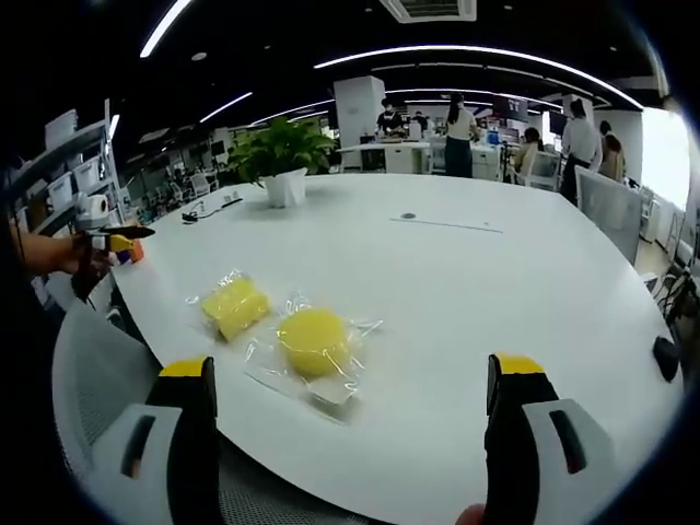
1. Point (522, 115) — depth? Use a full sentence.
The distance from the camera to point (522, 115) comes out to 2.06 m.
2. Estimate the true distance between point (394, 63) and point (325, 375). Use a full sentence.
Taking depth into account, point (394, 63) and point (325, 375) are 5.77 m apart.
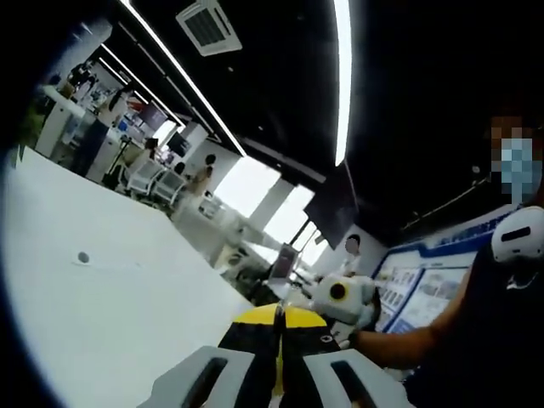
3. Point (205, 144) — depth? Use a full sentence.
The distance from the camera to point (205, 144) comes out to 5.83 m.
4. Estimate the true distance between point (183, 275) and point (427, 240). Use a full sentence.
Taking depth into account, point (183, 275) and point (427, 240) are 3.27 m apart.
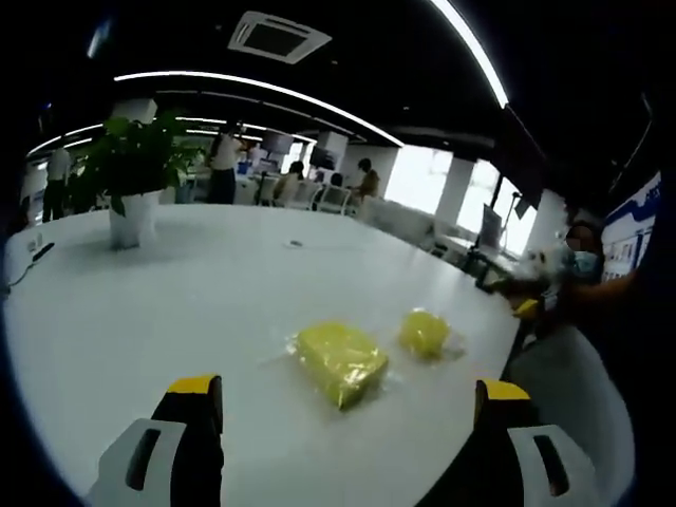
5. Point (275, 142) — depth? Use a full sentence.
The distance from the camera to point (275, 142) comes out to 2.83 m.
6. Estimate the true distance between point (282, 248) and point (275, 142). Use a full sentence.
Taking depth into account, point (282, 248) and point (275, 142) are 3.14 m apart.
